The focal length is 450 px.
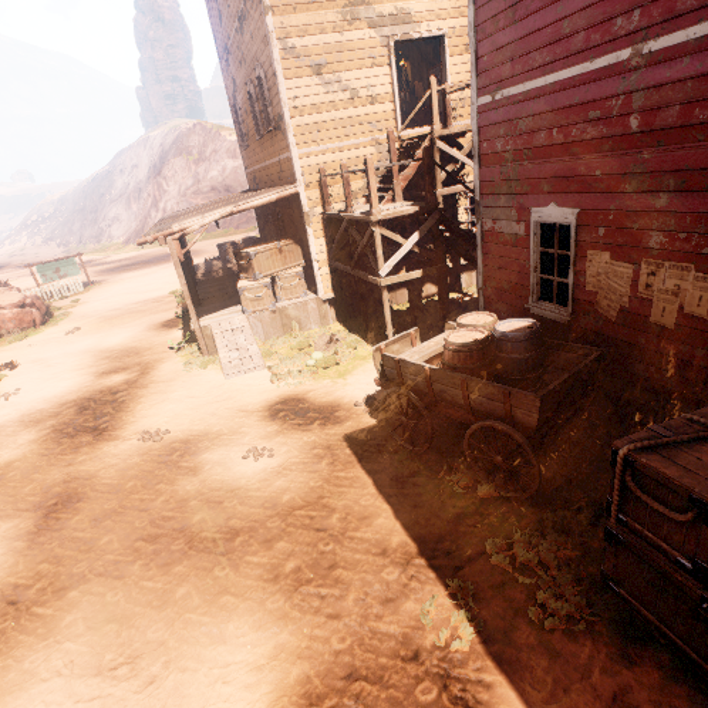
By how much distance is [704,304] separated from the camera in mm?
5275

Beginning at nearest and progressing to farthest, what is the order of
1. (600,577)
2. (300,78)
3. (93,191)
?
1. (600,577)
2. (300,78)
3. (93,191)

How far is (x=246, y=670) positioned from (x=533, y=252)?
7.13 meters

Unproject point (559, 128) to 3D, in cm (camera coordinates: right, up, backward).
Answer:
(284, 310, -666)

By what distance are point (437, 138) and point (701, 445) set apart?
10.2 metres

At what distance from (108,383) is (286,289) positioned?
5913 mm

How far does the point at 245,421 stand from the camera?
947 centimetres

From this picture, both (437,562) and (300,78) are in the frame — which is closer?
(437,562)

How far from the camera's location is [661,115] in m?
5.30

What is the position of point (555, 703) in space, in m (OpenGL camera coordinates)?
(1.73, -3.02, -3.76)

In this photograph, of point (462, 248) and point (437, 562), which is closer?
point (437, 562)

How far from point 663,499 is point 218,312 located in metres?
13.0

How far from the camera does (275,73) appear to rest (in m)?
12.2

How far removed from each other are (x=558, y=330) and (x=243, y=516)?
582 cm

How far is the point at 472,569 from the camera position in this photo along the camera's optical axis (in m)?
5.18

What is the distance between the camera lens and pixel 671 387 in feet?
19.4

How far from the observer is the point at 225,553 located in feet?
19.7

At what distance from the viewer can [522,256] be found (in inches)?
315

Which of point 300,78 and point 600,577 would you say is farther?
point 300,78

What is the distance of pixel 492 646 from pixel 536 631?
0.47 m

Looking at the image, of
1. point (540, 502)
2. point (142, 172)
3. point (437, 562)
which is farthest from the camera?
point (142, 172)

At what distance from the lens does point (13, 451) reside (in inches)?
388

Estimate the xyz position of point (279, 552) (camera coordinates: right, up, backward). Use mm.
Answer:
(-1006, -2668, -5878)
